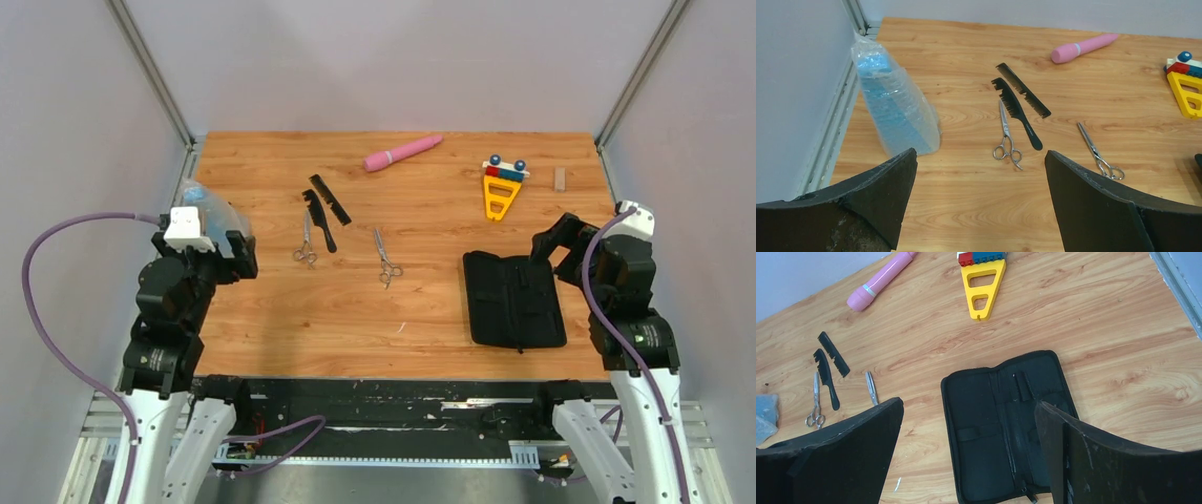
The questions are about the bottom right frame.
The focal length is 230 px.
Would the hand remain short of the unzipped black case at (1008, 420) following a 0.054 m forward move along its axis? Yes or no?
Yes
Left or right: where is the unzipped black case at (1008, 420) relative to the jaws? Tell me briefly.
right
